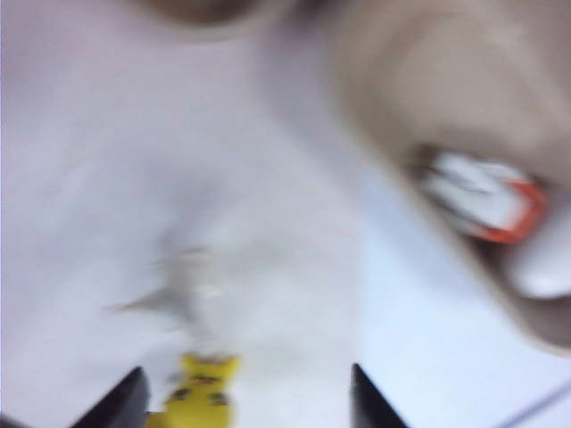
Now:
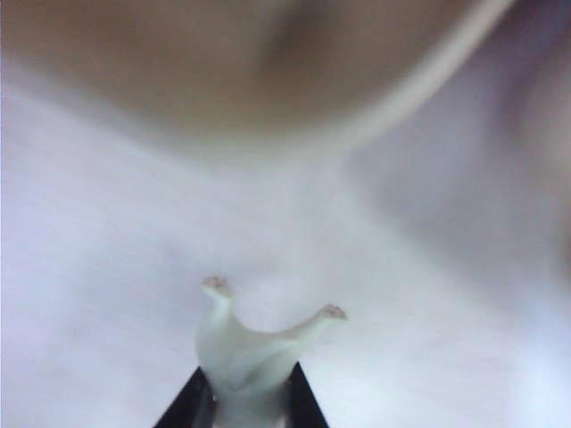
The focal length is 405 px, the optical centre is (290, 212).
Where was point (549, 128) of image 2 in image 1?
[403, 77]
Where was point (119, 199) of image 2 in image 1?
[121, 74]
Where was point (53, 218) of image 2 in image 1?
[75, 79]
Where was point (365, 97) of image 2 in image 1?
[291, 34]
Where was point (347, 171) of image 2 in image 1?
[274, 83]
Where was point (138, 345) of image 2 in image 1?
[116, 184]
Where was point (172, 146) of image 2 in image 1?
[163, 44]
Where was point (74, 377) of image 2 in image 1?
[65, 201]
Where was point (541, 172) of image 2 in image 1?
[396, 106]
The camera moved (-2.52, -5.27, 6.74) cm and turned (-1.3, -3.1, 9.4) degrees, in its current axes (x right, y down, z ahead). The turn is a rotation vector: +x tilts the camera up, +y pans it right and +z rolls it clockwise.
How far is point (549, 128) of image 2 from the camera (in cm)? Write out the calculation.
Same point in image 1: (403, 77)
Lens distortion: small
Without the rotation = (403, 77) rotated by (1.3, 3.1, -9.4) degrees = (403, 46)
Shift in x = 403 - 549 = -146 px
Pixels from centre = 403 - 290 = 113 px
Depth = (focal length × move right - pixels from centre × move ahead) / shift = (405 × (-2.52) - 113 × 6.74) / (-146) = (-1020.6 - 761.62) / (-146) = -1782.22 / (-146) = 12.2 cm
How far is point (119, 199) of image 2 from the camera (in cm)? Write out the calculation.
Same point in image 1: (121, 74)
Lens distortion: small
Without the rotation = (121, 74) rotated by (1.3, 3.1, -9.4) degrees = (124, 94)
Shift in y = 94 - 199 = -105 px
Pixels from centre = 94 - 212 = -118 px
Depth = (focal length × move down - pixels from centre × move ahead) / shift = (405 × (-5.27) - (-118) × 6.74) / (-105) = (-2134.35 - (-795.32)) / (-105) = -1339.03 / (-105) = 12.8 cm
